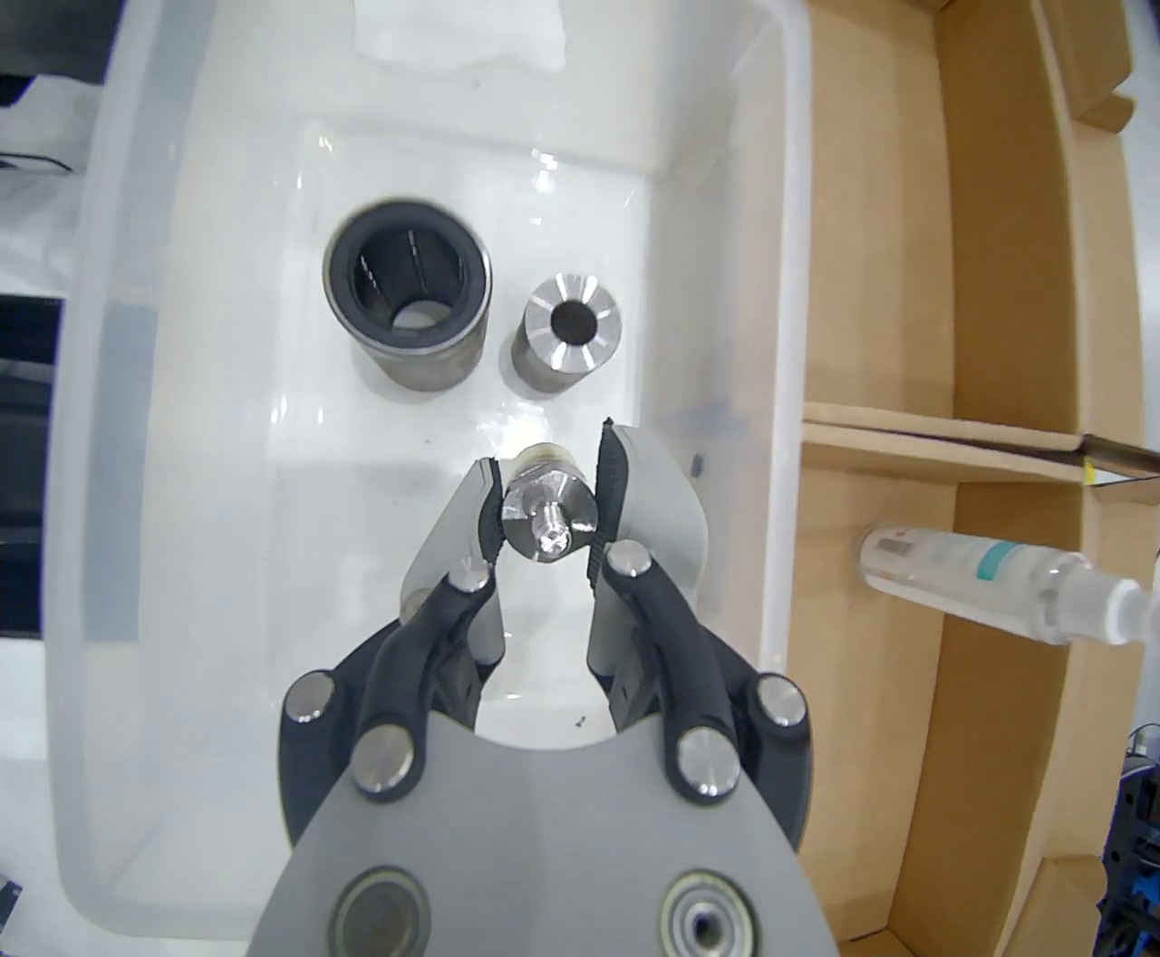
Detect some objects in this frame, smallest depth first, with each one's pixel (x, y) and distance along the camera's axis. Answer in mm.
silver metal cylinder: [571, 325], 171 mm
silver metal cylinder: [408, 280], 174 mm
clear plastic bin: [239, 497], 187 mm

